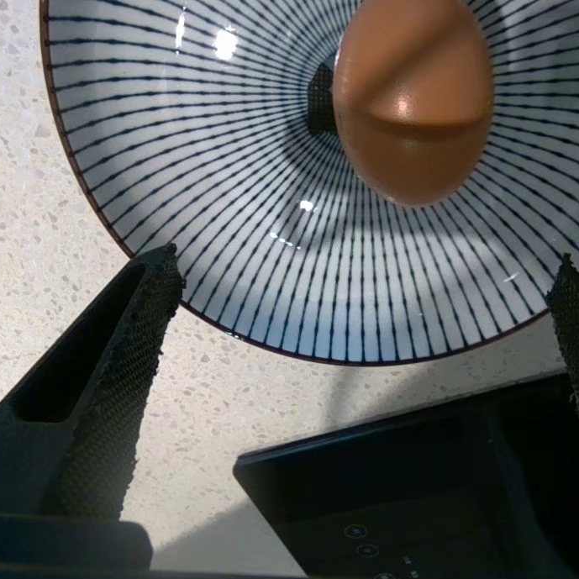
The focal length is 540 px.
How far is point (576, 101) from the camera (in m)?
0.163
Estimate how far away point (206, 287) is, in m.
0.194
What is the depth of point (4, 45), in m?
0.175
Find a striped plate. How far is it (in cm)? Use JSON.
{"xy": [178, 151], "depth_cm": 18.2}
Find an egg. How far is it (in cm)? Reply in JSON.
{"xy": [413, 101], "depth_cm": 13.4}
